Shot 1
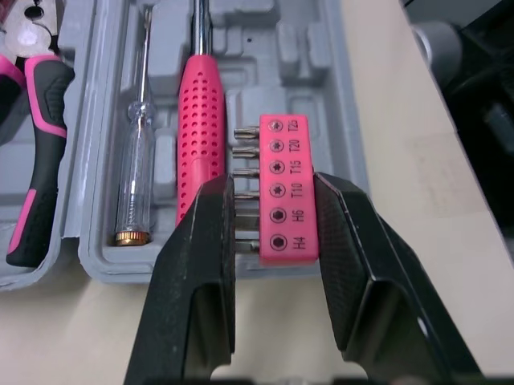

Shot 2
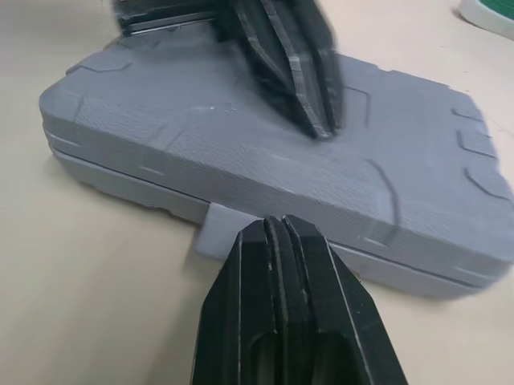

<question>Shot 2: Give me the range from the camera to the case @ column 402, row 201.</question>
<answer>About 4.1in</answer>
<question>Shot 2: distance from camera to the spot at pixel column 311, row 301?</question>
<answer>About 2.4in</answer>
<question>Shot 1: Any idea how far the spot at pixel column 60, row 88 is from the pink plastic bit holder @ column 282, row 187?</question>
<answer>About 5.0in</answer>
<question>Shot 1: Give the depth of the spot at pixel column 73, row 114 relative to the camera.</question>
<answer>About 5.5in</answer>
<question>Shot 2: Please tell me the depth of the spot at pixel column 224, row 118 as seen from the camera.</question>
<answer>About 4.4in</answer>
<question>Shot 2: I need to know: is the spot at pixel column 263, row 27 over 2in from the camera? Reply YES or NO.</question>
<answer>YES</answer>
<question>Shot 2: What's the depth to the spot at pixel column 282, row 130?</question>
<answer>About 4.4in</answer>
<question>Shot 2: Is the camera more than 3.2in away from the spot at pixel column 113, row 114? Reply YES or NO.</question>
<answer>YES</answer>
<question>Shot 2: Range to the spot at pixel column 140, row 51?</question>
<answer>About 5.3in</answer>
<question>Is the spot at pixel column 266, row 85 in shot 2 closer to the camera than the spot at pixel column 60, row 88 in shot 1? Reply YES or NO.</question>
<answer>YES</answer>
